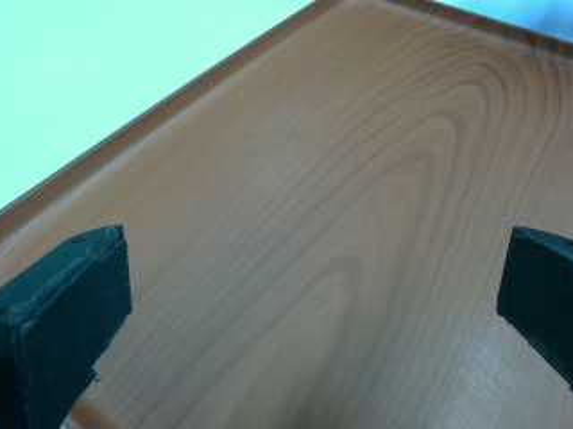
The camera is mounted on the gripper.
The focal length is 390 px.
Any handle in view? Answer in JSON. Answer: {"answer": false}
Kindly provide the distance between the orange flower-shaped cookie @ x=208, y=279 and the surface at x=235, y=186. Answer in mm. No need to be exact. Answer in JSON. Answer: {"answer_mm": null}
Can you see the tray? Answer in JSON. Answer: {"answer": true}
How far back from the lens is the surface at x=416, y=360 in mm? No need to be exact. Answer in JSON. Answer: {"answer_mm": 154}
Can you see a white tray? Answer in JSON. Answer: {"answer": false}
